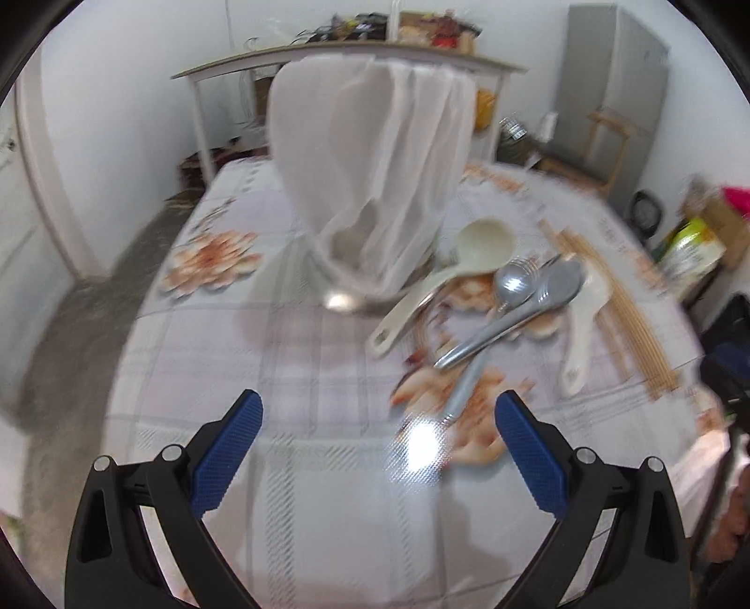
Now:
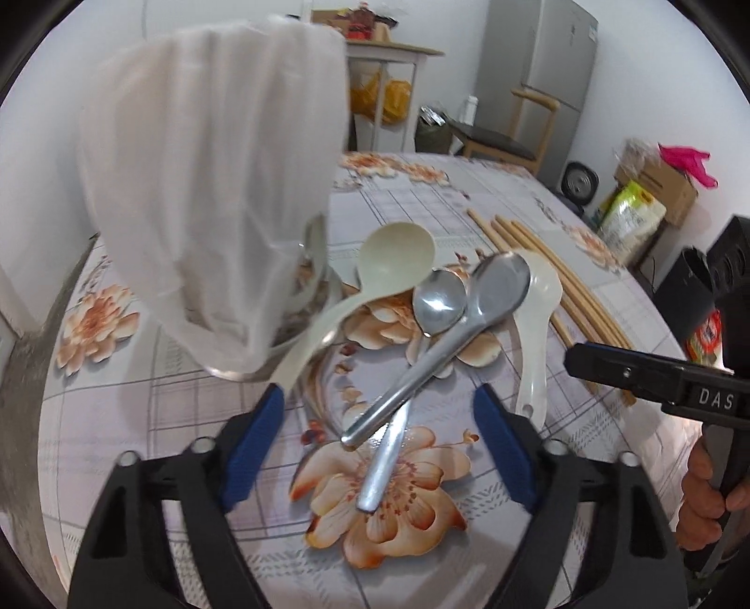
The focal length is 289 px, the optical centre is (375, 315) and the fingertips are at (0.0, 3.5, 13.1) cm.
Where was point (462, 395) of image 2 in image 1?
[524, 354]
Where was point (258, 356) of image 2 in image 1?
[392, 290]
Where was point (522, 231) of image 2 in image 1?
[586, 244]
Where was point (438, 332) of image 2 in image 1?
[510, 307]
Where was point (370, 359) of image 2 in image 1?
[459, 316]
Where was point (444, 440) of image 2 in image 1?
[507, 383]
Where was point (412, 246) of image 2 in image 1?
[497, 240]
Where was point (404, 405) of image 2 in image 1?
[481, 351]
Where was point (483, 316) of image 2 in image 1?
[545, 301]
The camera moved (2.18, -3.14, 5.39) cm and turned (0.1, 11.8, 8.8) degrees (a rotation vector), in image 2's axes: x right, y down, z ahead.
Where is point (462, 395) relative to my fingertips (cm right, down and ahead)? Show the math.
In image 1: (524, 354)
Lens distortion: large, but it has little effect on this depth
Without the rotation = (524, 354) rotated by (-0.1, -11.8, -8.8) degrees = (459, 334)
Shift in y = 334 - 395 = -61 px
Pixels from centre = 334 - 315 = 19 px
Depth = (focal length * move down - pixels from centre * move ahead) / shift = (289 * (-3.14) - 19 * 5.39) / (-61) = (-907.46 - 102.41) / (-61) = -1009.87 / (-61) = 16.6 cm
Right of the camera: about 5.3 cm
Down from the camera: about 4.9 cm
Offset = (right, down, depth) - fingertips = (5.3, 4.9, 16.6) - (0.0, 3.5, 13.1) = (5.3, 1.4, 3.5) cm
Between the fingers? no
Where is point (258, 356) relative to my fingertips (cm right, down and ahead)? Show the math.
In image 1: (392, 290)
Lens distortion: too large to triangulate
Estimated depth: about 11.4 cm
Right of the camera: about -4.9 cm
Down from the camera: about 1.7 cm
Offset = (right, down, depth) - fingertips = (-4.9, 1.7, 11.4) - (0.0, 3.5, 13.1) = (-4.9, -1.8, -1.7) cm
Between the fingers? no
